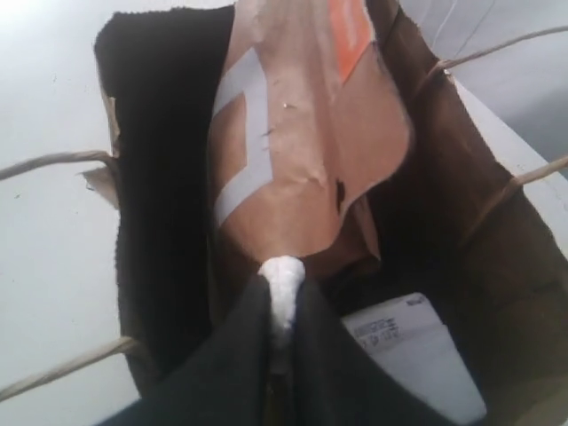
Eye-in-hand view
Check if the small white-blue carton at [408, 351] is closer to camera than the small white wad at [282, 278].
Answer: no
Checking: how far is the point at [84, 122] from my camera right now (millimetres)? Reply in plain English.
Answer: In this image, the depth of the point at [84, 122] is roughly 477 millimetres.
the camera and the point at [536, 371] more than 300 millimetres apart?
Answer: no
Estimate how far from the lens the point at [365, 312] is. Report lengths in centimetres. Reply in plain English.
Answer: The point at [365, 312] sits 14 centimetres from the camera.
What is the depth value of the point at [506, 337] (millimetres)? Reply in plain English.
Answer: The distance from the camera to the point at [506, 337] is 194 millimetres.
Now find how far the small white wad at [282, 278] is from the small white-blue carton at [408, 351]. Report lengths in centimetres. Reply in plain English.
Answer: The straight-line distance between the small white-blue carton at [408, 351] and the small white wad at [282, 278] is 6 centimetres.
